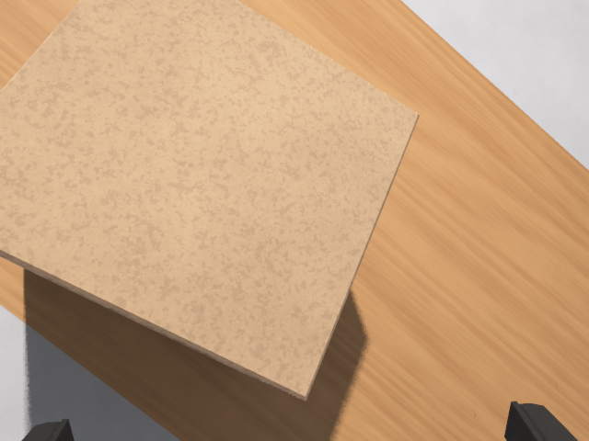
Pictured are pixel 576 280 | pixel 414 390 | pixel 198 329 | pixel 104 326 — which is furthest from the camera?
pixel 576 280

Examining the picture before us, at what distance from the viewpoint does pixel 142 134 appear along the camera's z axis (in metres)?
0.097

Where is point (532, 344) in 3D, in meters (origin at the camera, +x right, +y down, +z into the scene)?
(0.119, 0.062, 0.215)

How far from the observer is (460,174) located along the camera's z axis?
8.96 inches

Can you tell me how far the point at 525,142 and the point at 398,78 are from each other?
85 millimetres

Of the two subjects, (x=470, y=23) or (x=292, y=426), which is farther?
(x=470, y=23)

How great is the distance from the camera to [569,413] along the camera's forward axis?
0.211m

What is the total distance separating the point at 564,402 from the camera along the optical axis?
0.696 ft

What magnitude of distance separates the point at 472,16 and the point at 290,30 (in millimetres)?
121

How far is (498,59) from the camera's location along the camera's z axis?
0.258 meters

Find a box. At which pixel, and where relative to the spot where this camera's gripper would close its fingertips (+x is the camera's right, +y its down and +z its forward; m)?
(198, 176), offset (-0.022, -0.051, 0.013)

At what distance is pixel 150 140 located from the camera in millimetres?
97

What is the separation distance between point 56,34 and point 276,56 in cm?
5.1

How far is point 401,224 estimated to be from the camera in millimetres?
209

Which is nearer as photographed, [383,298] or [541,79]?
[383,298]

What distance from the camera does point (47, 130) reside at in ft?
0.299

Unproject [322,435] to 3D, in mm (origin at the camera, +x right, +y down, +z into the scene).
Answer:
(11, 87, 173)

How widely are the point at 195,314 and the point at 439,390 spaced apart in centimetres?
14.6
